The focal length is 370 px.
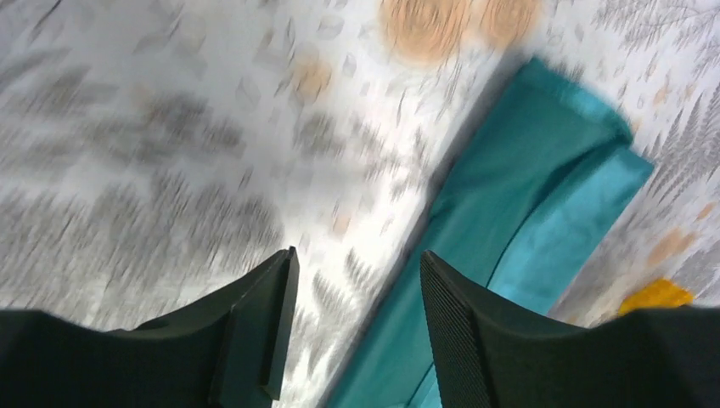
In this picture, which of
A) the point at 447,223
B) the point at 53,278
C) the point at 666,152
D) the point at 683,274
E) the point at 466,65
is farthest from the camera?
the point at 683,274

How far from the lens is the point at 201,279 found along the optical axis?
15.1 centimetres

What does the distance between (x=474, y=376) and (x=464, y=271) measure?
0.442ft

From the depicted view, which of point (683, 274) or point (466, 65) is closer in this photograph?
point (466, 65)

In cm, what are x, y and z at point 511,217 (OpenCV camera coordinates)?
(8.6, 0.5, 20.8)

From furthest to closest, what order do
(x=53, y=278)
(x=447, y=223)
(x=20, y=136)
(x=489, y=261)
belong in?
(x=489, y=261), (x=447, y=223), (x=53, y=278), (x=20, y=136)

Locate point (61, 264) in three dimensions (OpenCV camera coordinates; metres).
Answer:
(-0.104, 0.020, 0.125)

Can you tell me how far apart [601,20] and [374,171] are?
0.135 meters

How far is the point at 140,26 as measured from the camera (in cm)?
10.2

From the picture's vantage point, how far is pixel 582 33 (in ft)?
0.572

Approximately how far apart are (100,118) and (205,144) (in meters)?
0.030

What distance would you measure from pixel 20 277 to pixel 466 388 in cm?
14.5

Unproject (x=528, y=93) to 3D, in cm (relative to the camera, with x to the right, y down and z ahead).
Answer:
(7.2, -4.9, 15.6)

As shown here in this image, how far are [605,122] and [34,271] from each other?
261mm

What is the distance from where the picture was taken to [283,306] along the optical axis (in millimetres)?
131

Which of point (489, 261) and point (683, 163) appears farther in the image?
point (683, 163)

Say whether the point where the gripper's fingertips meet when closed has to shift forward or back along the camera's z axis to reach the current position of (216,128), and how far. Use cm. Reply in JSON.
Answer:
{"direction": "back", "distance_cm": 2.4}

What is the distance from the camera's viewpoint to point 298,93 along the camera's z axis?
0.429 ft

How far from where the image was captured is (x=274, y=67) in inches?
4.85

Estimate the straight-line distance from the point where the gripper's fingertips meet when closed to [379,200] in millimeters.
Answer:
33

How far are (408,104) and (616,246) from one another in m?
0.261

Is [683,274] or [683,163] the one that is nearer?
[683,163]

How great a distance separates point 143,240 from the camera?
13.3 centimetres

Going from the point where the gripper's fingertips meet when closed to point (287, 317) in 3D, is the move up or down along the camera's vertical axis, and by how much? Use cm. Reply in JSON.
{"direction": "down", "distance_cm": 2.3}

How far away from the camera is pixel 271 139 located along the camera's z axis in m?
0.135

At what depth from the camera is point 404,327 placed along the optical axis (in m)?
0.223

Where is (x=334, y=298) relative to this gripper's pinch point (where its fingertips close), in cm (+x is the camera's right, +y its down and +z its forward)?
(-1.2, 2.8, 4.1)
